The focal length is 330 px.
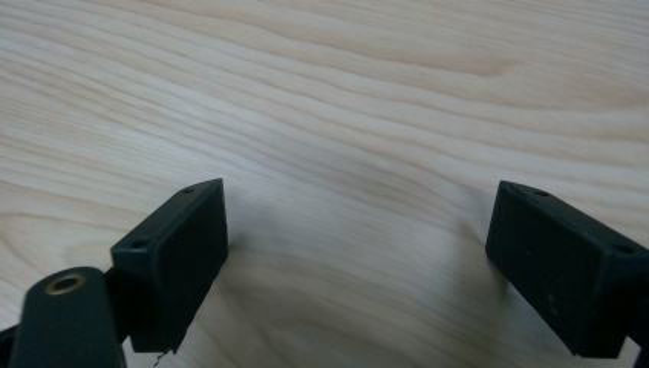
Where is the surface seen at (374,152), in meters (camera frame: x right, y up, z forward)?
(0.018, 0.011, 0.117)

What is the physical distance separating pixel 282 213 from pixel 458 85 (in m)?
0.086

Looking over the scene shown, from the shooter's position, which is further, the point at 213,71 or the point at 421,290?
the point at 213,71

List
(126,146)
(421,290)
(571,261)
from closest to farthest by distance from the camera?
(571,261)
(421,290)
(126,146)

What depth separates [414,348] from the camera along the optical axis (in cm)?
8.8

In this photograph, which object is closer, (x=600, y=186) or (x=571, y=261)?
(x=571, y=261)

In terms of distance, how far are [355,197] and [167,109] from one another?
0.080m

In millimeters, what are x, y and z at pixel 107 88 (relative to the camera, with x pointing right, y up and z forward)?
(-87, 39, 133)

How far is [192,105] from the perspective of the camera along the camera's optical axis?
5.05 inches

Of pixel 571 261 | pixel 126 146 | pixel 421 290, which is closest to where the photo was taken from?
pixel 571 261

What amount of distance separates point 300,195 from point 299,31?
8.1cm

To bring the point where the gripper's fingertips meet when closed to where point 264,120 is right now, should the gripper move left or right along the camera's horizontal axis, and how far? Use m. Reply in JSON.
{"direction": "left", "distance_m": 0.031}

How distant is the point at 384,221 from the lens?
0.345 ft

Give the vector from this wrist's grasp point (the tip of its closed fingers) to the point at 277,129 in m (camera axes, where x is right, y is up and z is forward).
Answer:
(-0.026, 0.029, 0.010)

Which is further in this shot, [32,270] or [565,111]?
[565,111]

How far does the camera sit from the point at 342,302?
0.094m

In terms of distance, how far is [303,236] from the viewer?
0.103 metres

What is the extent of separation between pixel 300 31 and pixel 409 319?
12.4 centimetres

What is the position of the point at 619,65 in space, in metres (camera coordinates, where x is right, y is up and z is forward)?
(0.122, 0.049, 0.136)

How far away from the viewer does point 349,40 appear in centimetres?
14.4

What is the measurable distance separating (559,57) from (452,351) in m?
0.127

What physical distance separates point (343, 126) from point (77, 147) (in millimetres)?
97

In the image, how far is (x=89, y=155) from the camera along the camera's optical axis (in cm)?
11.8

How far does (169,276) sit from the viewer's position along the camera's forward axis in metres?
0.063

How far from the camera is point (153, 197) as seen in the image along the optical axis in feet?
0.361

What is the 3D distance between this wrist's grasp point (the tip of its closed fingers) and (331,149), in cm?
2.2

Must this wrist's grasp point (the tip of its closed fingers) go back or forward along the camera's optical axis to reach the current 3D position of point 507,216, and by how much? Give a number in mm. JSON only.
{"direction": "back", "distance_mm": 30}
